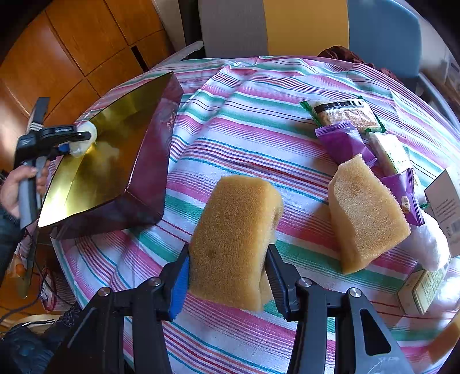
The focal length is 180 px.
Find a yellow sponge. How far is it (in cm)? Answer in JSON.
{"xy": [233, 238], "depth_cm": 9.5}
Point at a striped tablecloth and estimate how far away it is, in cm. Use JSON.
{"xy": [258, 138], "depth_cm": 18.7}
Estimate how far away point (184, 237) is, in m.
0.150
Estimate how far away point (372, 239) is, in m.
0.069
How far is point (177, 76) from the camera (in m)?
0.356
